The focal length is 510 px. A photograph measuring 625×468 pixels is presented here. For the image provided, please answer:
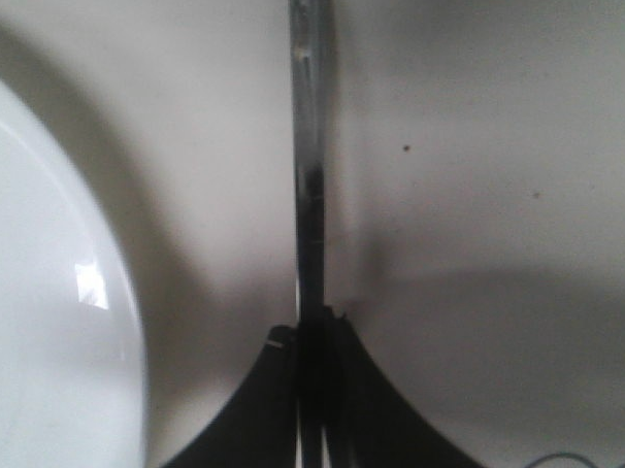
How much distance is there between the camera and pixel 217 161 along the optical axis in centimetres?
12.9

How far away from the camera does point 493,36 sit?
123mm

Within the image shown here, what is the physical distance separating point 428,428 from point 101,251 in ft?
0.289

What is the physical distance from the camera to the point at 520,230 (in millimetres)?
129

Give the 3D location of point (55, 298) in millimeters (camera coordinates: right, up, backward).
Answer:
(-67, -17, -132)

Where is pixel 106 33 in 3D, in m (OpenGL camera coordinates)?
(-0.051, 0.050, -0.126)

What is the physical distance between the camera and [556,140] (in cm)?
12.6

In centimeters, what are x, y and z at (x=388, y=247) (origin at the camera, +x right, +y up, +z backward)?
(1.9, -0.4, -13.1)

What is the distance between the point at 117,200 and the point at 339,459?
84 millimetres

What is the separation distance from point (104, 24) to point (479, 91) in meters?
0.094

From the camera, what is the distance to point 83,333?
5.21 inches

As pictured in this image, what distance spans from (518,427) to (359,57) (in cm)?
10.4

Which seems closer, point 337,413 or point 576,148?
point 337,413

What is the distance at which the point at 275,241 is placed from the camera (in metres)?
0.132

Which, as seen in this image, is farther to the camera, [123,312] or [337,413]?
[123,312]

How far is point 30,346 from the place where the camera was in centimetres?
13.6

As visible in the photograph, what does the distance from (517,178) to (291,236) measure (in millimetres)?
58

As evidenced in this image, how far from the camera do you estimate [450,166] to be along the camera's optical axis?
12.8cm

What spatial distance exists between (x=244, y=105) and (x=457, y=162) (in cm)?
5.5

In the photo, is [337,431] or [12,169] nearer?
[337,431]

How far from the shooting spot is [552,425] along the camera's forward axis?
135mm
